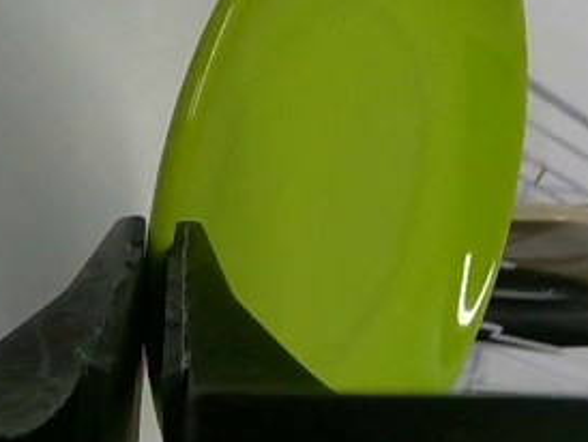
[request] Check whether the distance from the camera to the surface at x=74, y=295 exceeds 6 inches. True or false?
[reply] false
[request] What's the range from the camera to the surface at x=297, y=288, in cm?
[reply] 19.6 centimeters
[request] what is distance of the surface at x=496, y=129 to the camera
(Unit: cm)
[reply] 23.6 centimeters
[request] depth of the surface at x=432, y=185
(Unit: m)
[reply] 0.230 meters
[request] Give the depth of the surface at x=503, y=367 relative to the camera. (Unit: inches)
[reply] 24.5 inches
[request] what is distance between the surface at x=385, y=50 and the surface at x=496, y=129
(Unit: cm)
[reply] 5.1 centimeters
